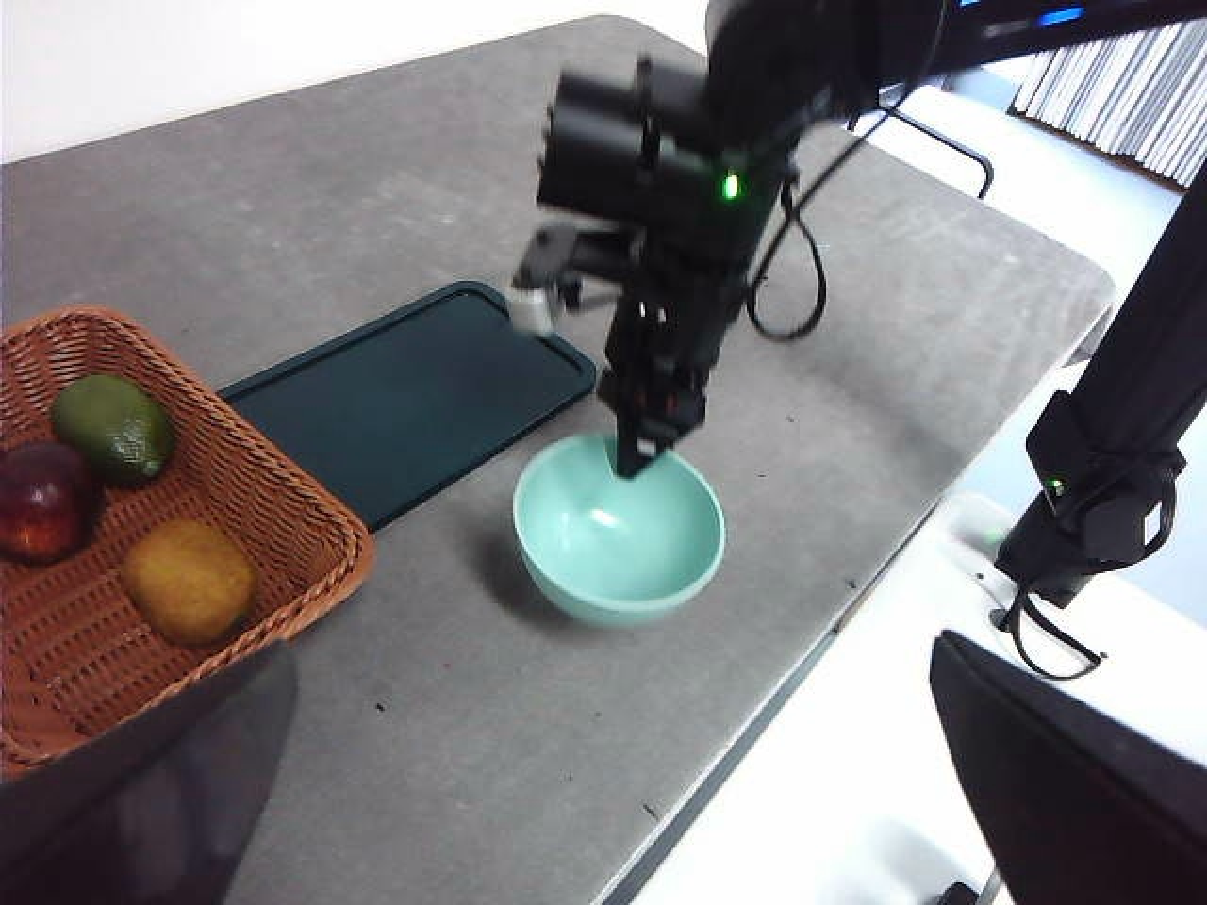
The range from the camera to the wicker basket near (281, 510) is 50.0 cm.
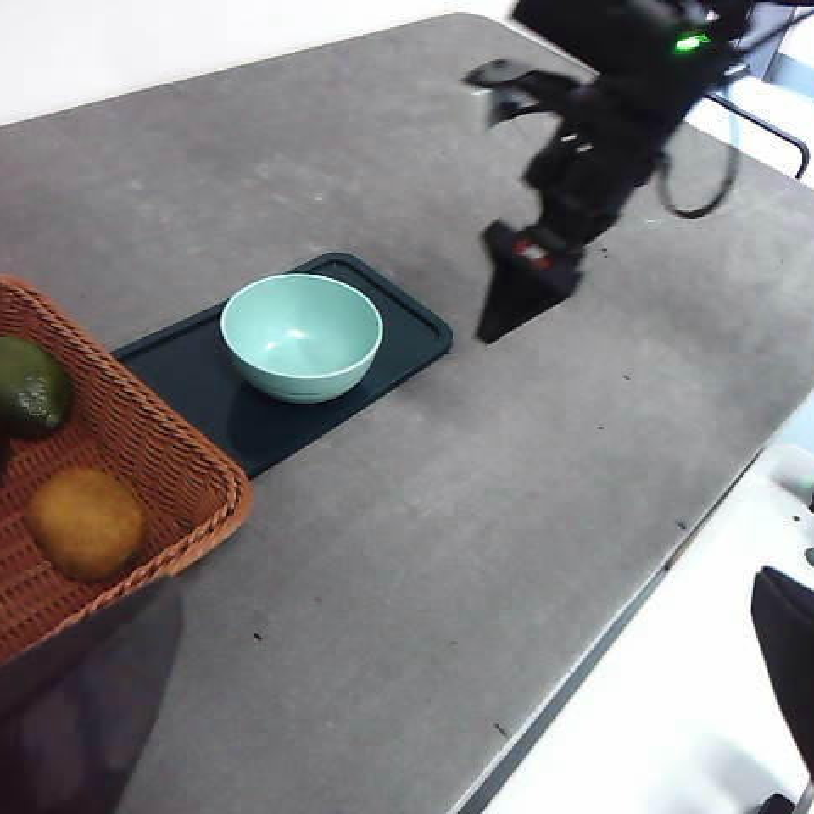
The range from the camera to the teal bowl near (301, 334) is 64.5 cm.
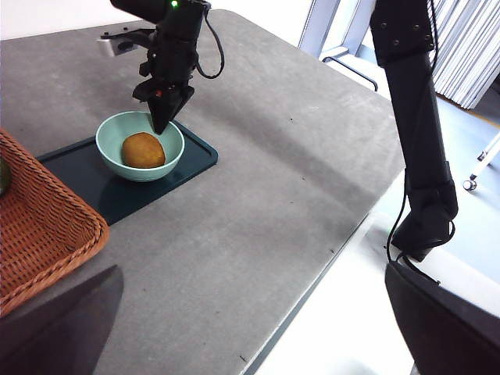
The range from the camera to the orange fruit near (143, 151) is 52.5 cm.
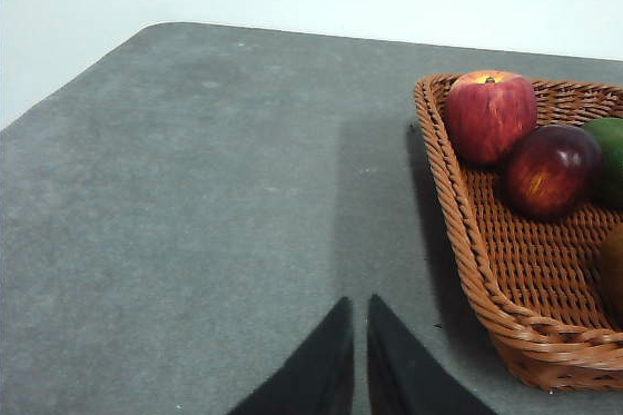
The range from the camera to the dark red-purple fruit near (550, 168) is 32.0 cm.
